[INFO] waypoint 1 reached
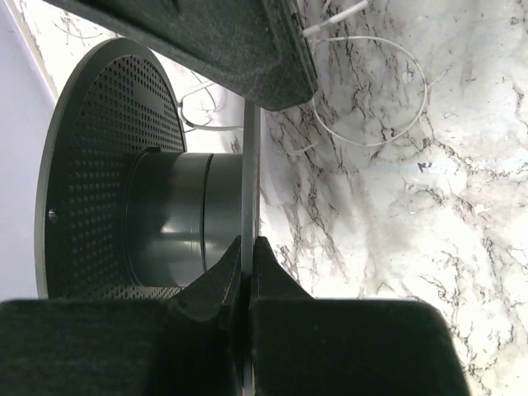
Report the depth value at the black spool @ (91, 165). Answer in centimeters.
12.3
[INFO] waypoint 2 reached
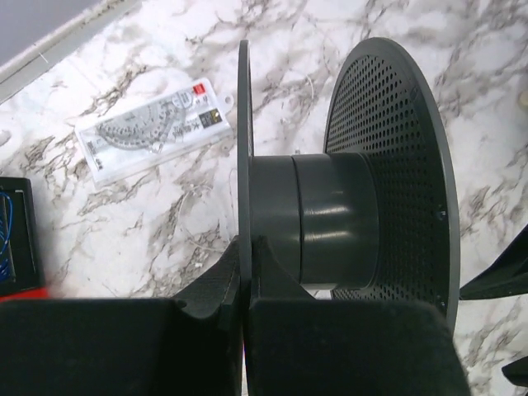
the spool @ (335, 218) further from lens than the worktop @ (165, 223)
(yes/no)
No
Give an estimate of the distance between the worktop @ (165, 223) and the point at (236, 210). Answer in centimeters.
8.6
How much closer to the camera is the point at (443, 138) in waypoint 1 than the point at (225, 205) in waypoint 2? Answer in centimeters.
18.6
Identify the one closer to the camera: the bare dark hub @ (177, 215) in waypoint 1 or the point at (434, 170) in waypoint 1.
bare dark hub @ (177, 215) in waypoint 1
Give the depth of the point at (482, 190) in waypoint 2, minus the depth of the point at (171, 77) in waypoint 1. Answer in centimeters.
10.6
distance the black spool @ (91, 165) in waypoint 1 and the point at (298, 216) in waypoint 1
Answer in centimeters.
21.7
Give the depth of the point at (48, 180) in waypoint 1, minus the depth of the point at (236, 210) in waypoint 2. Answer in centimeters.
-29.7
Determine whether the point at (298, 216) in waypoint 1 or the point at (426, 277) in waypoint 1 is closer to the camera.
point at (426, 277) in waypoint 1
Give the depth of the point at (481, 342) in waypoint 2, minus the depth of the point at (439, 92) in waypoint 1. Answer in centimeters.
20.5
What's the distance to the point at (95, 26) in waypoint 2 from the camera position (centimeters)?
41.5
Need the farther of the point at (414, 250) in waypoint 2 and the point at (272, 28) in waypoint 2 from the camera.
point at (272, 28) in waypoint 2
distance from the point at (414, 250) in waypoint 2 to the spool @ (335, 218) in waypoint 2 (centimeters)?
4.2
